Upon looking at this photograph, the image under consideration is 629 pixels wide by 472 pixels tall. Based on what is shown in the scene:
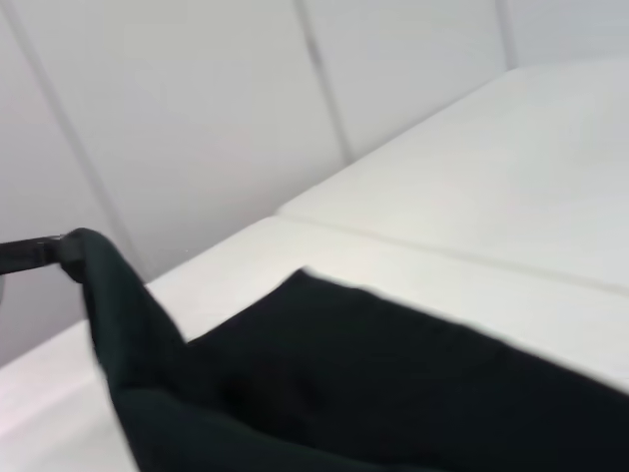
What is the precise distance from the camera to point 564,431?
1.233 ft

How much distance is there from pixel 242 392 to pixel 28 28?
2.012 ft

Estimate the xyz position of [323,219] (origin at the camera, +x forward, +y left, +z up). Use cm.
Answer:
(84.3, -1.3, 2.4)

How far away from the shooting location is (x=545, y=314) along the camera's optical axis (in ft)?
1.581

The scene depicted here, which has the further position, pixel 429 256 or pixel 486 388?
pixel 429 256

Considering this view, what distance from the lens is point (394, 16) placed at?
103.8 centimetres

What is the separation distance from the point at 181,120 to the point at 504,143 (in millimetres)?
482

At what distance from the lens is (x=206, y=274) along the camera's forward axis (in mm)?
811

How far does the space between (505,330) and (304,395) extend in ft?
0.554

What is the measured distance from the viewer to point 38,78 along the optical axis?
0.854m

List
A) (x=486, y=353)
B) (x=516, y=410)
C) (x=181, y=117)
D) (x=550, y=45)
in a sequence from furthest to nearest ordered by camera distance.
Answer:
(x=550, y=45) → (x=181, y=117) → (x=486, y=353) → (x=516, y=410)

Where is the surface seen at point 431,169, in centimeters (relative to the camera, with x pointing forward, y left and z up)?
(86.3, -16.8, 9.6)

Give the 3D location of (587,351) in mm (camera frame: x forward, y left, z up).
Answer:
(430, -193, -82)

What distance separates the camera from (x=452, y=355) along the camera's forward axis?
47.0 centimetres

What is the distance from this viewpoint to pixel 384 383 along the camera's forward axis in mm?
468

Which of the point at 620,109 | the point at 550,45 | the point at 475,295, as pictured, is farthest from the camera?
the point at 550,45

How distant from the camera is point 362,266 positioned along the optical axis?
26.25 inches

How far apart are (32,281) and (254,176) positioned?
37.9 cm

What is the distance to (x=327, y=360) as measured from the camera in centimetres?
51.5

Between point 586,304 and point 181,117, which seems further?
point 181,117

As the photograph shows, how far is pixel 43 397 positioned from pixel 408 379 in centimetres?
42.0

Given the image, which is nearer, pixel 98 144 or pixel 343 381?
pixel 343 381

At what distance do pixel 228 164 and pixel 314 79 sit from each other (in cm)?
19.9
